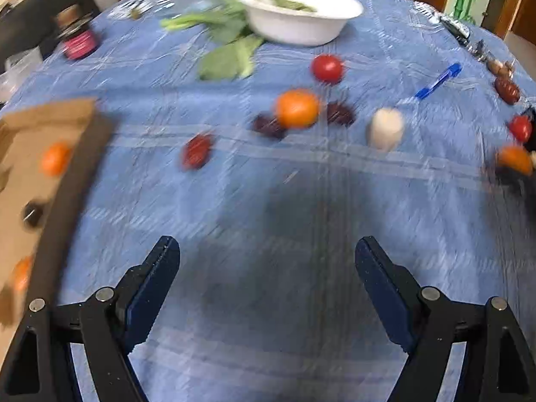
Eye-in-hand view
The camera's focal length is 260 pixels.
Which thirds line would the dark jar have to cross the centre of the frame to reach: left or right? right
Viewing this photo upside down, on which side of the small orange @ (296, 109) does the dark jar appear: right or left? right
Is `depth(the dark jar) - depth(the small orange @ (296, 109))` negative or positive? positive
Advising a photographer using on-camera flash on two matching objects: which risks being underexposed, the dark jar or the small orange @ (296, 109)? the dark jar
